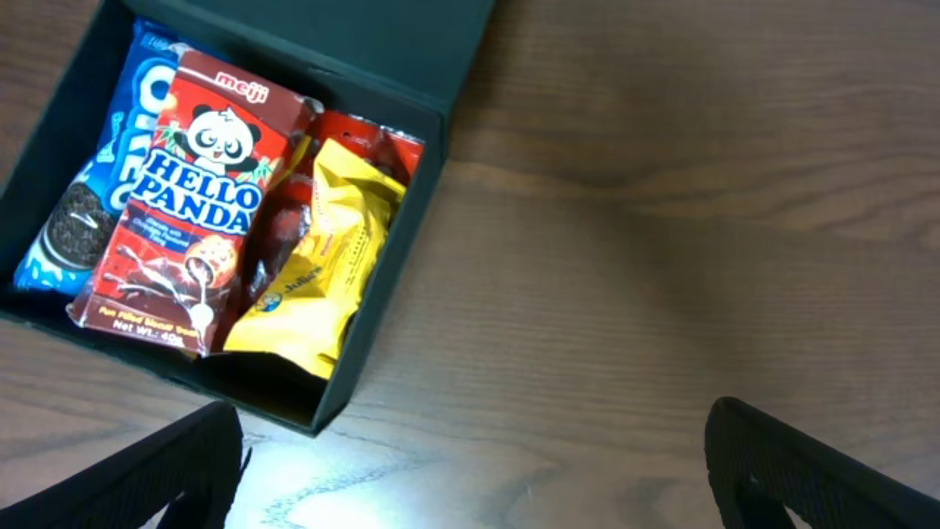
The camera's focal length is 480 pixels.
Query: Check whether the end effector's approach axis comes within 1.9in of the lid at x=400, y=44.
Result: nope
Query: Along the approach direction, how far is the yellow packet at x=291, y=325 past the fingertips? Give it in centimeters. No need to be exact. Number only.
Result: 13
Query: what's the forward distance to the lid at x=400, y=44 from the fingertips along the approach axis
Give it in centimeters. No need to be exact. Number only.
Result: 21
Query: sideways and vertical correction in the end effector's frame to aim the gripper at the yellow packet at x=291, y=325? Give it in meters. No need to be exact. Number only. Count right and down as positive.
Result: (-0.09, 0.06)
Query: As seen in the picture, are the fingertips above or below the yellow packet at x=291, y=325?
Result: below
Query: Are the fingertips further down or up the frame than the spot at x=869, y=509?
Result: up
